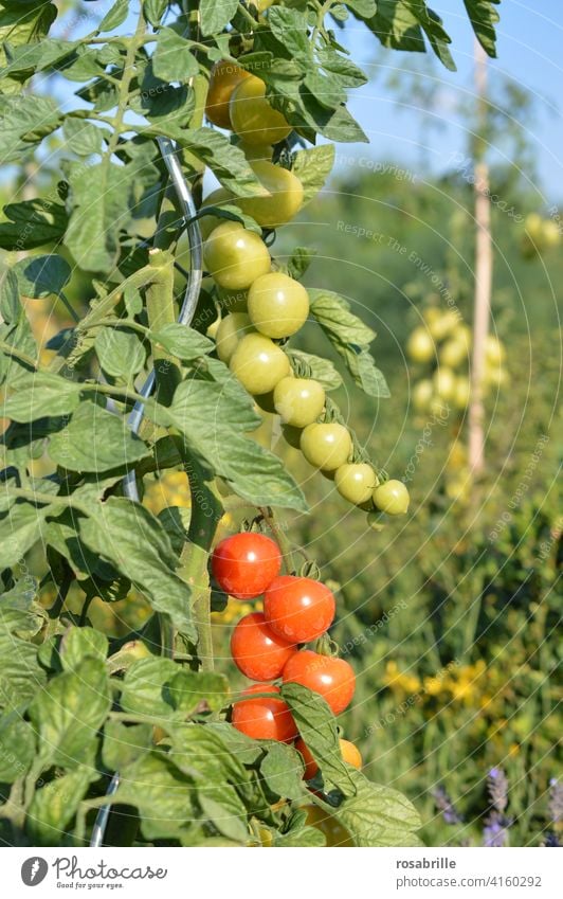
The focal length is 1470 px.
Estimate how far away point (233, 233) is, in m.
0.724
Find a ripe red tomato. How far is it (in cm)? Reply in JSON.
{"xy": [322, 677], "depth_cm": 75.9}
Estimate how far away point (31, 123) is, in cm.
64.3
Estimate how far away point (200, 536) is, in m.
0.744
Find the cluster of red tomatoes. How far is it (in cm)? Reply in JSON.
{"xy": [279, 642], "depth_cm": 77.9}
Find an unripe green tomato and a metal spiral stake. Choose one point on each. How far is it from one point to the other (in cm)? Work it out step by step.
Unripe green tomato: pixel (256, 114), depth ≈ 72.7 cm
Metal spiral stake: pixel (148, 381), depth ≈ 70.7 cm
Offset across the image ≈ 14.2 cm
Depth offset = 72.7 - 70.7 = 2.0 cm
Distance = √(offset across the image² + depth offset²) = √(14.2² + 2.0²) = 14.3 cm
